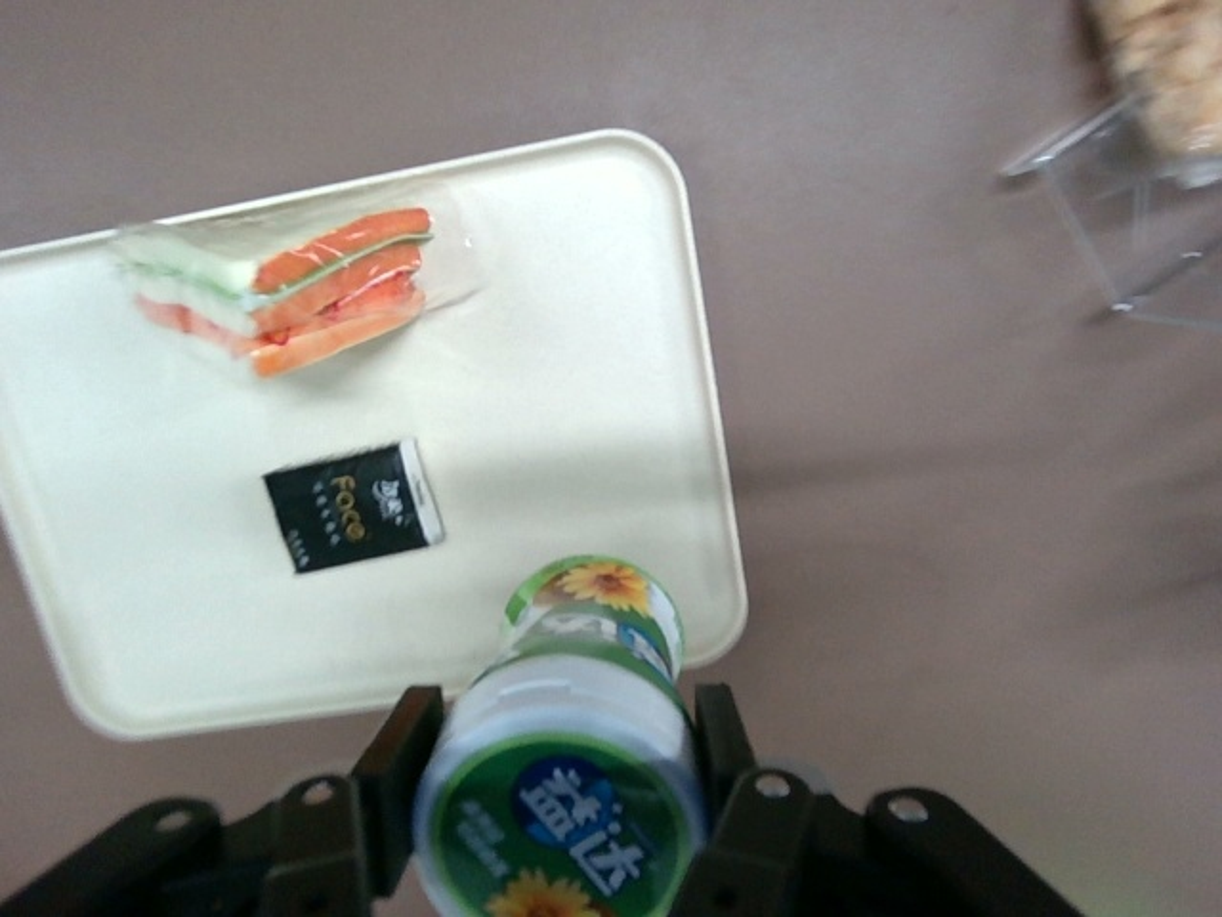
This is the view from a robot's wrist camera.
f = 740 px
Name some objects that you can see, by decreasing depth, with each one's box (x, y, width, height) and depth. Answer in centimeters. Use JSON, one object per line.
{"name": "white tray", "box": [0, 132, 747, 605], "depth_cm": 37.0}
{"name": "clear plastic stand", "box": [1002, 101, 220, 230], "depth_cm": 33.8}
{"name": "wrapped sandwich", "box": [113, 185, 324, 191], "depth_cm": 27.4}

